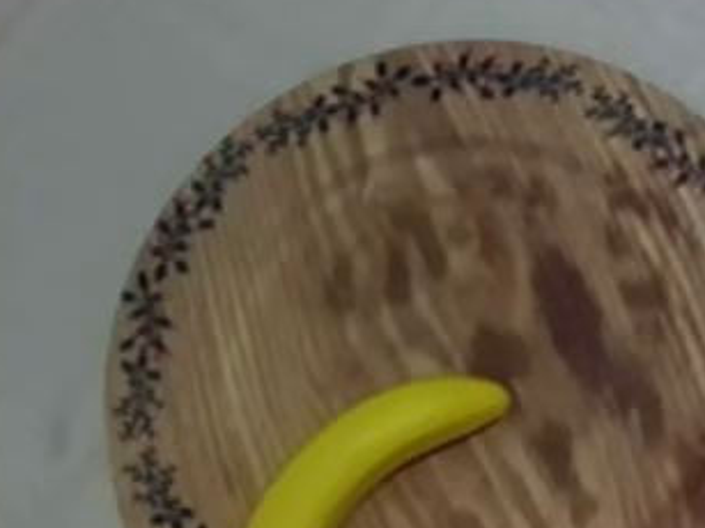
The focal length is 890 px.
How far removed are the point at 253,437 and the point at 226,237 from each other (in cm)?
10.1

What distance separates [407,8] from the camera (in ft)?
1.540

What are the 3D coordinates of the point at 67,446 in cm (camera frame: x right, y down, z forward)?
(-14.0, 9.0, 41.8)

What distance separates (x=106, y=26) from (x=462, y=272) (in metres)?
0.262

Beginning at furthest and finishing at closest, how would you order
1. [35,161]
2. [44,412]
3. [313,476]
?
[35,161] → [44,412] → [313,476]

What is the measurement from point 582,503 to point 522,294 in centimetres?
9.7

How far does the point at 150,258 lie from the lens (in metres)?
0.439

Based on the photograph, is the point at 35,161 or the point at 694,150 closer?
the point at 694,150

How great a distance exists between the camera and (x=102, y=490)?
1.336 feet

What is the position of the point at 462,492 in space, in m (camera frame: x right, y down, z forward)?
(0.049, 0.098, 0.375)

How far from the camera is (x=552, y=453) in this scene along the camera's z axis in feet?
1.228

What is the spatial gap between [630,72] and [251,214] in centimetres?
20.5

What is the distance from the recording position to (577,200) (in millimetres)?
410

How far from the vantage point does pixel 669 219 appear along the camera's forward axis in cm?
39.8

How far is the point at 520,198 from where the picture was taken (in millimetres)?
416

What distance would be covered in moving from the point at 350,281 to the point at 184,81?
0.155 meters

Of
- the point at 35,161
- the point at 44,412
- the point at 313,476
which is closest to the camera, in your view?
the point at 313,476

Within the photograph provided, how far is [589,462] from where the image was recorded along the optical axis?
37.0 centimetres

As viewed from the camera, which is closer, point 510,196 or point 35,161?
point 510,196

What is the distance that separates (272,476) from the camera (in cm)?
38.5

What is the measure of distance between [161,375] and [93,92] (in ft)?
0.590

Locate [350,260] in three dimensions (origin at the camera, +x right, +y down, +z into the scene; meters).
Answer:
(-0.001, -0.002, 0.420)

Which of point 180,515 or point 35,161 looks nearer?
point 180,515
